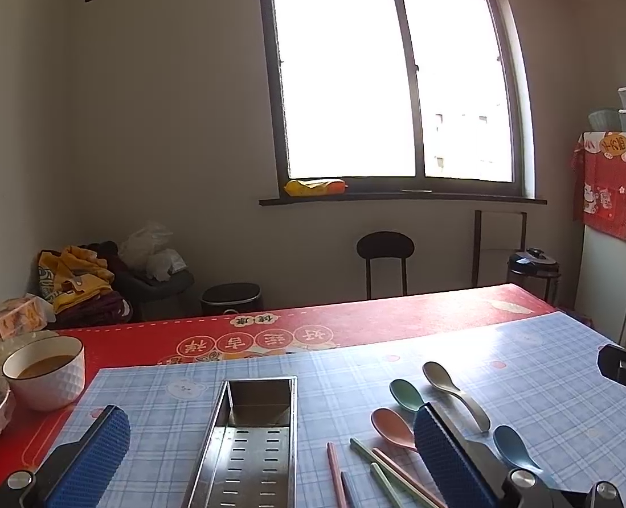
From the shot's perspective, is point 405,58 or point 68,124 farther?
point 405,58

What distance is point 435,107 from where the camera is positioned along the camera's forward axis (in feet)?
5.380

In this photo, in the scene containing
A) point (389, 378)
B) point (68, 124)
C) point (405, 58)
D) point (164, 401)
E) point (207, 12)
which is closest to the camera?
point (164, 401)

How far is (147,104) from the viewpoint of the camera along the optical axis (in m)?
1.252

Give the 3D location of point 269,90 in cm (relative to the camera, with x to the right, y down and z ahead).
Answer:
(-16.2, -69.3, 135.3)

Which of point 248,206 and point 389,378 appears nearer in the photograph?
point 389,378

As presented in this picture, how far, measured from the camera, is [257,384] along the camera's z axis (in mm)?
419

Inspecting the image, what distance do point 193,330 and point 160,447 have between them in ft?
1.148

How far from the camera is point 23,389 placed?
340 millimetres

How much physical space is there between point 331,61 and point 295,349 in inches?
56.20

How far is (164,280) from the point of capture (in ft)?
3.782

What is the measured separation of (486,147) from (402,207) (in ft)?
2.397

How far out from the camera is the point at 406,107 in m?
1.605

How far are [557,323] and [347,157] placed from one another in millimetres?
1198

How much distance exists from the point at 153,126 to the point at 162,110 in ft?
0.258

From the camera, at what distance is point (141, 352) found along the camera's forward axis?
1.893 ft

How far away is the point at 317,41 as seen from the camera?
4.803 feet

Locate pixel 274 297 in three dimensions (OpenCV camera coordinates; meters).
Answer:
(-0.163, 0.184, 1.487)

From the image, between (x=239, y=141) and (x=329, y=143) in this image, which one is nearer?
(x=239, y=141)

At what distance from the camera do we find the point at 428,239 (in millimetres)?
1591

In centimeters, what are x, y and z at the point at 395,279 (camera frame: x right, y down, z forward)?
(36.8, 10.5, 154.4)

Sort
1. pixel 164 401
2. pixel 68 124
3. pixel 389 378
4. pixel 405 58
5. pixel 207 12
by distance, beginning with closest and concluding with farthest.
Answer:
pixel 164 401 < pixel 389 378 < pixel 68 124 < pixel 207 12 < pixel 405 58

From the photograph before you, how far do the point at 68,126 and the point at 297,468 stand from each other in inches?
58.77
